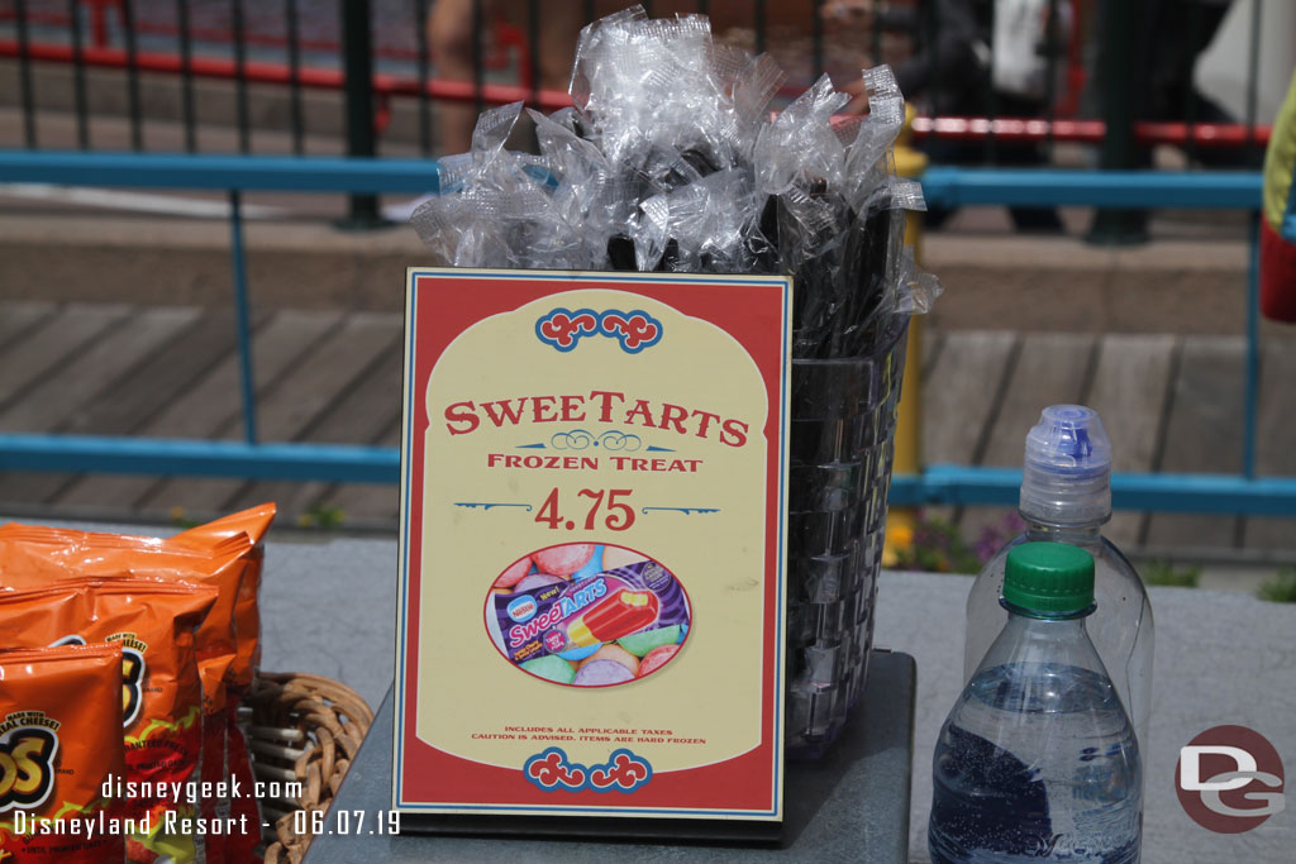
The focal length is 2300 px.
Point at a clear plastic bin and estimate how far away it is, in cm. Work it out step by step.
Location: (835, 533)
Opposite edges: (813, 758), (899, 315)
Apparent size = √((899 − 813)² + (758 − 315)²) = 451 px
Actual size ≈ 15.1 cm
Depth = focal length × actual size ÷ apparent size = 2300 × 15.1 ÷ 451 = 77.0 cm
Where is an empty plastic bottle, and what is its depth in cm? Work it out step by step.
Location: (1075, 523)
Opposite edges: (1046, 409), (1142, 750)
Apparent size = √((1142 − 1046)² + (750 − 409)²) = 354 px
Actual size ≈ 12.4 cm
Depth = focal length × actual size ÷ apparent size = 2300 × 12.4 ÷ 354 = 80.6 cm
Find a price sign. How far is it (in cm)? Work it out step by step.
Location: (591, 545)
Opposite edges: (584, 814), (599, 273)
Apparent size = √((599 − 584)² + (814 − 273)²) = 541 px
Actual size ≈ 17.6 cm
Depth = focal length × actual size ÷ apparent size = 2300 × 17.6 ÷ 541 = 74.8 cm
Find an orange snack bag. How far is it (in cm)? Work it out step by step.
Location: (249, 583)
Opposite edges: (232, 514), (251, 686)
Apparent size = √((251 − 232)² + (686 − 514)²) = 173 px
Actual size ≈ 6.5 cm
Depth = focal length × actual size ÷ apparent size = 2300 × 6.5 ÷ 173 = 86.4 cm
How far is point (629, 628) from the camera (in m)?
0.747
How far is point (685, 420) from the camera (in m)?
0.747
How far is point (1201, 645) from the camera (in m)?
1.073
